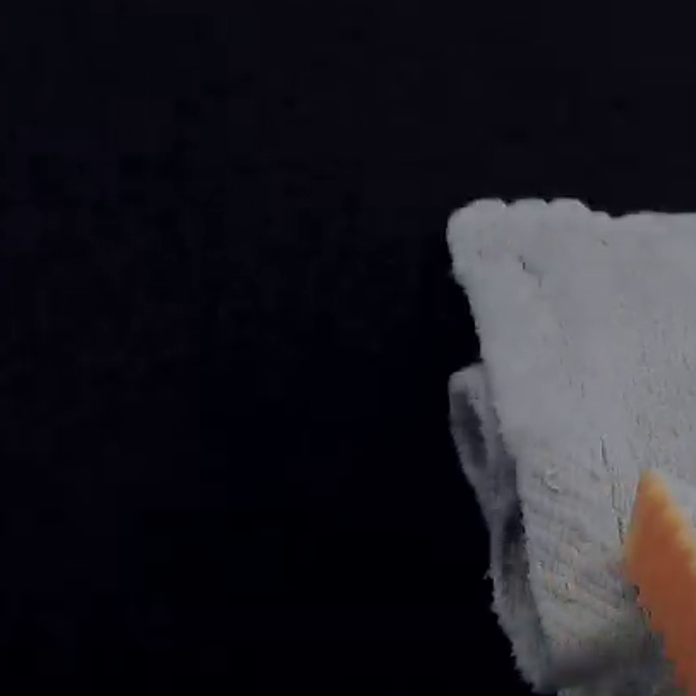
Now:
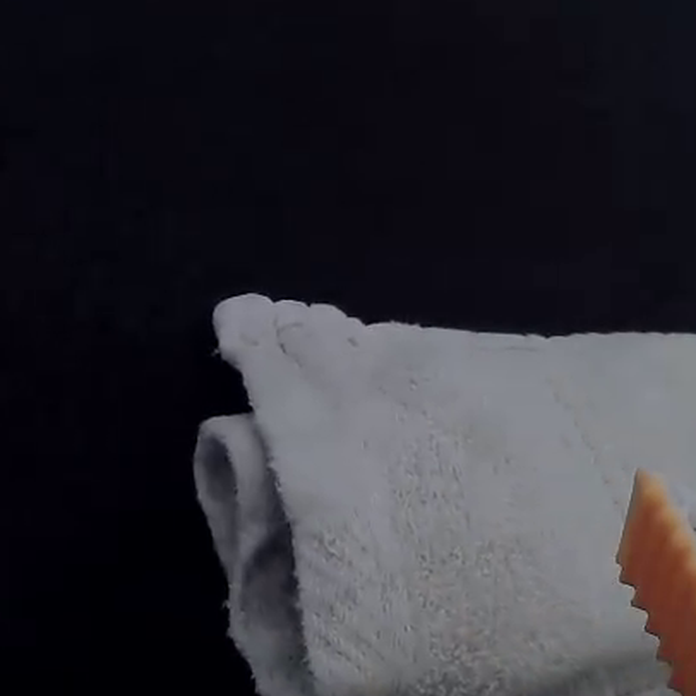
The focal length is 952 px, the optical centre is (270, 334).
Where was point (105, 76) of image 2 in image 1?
[278, 39]
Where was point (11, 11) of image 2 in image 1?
out of view
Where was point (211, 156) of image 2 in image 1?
[409, 100]
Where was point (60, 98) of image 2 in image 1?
[234, 73]
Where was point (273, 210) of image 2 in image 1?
[486, 143]
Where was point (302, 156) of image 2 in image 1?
[507, 80]
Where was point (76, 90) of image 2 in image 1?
[249, 60]
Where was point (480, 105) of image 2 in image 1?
out of view
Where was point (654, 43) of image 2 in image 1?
out of view
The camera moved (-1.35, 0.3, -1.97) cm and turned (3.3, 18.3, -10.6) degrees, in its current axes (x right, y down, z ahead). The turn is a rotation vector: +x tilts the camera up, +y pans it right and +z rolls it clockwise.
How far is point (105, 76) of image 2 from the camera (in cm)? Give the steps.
Same point in image 1: (278, 39)
Lens distortion: too large to triangulate
Depth by eye ≈ 24.0 cm
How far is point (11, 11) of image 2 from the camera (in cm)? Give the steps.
Same point in image 1: out of view, so can't triangulate
Depth by eye ≈ 24.0 cm
